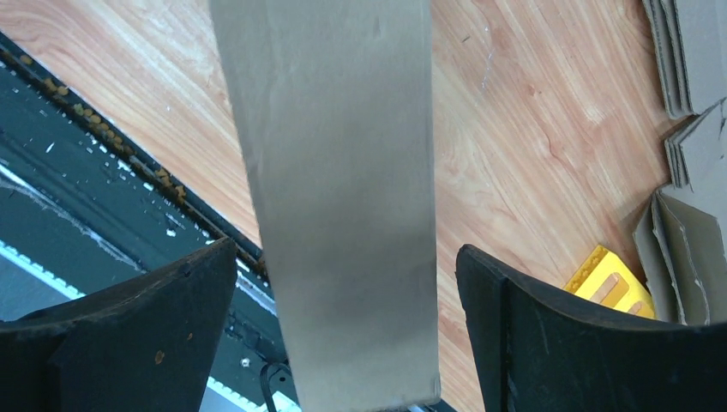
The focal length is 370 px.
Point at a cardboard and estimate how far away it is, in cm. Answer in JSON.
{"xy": [327, 59], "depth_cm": 10.3}
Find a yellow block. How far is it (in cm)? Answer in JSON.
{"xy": [604, 282], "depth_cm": 38.1}
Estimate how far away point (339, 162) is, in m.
0.11
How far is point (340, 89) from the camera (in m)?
0.11
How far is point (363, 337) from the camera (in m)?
0.14
